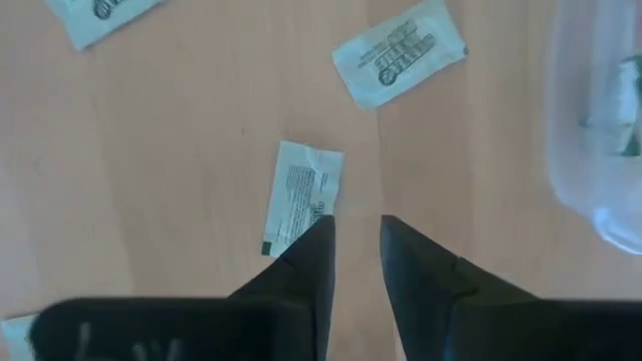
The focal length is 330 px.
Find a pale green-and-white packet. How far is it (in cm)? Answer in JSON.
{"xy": [308, 165], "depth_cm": 16.2}
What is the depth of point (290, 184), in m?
0.16
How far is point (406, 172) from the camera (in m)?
0.17
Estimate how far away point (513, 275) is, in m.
0.18
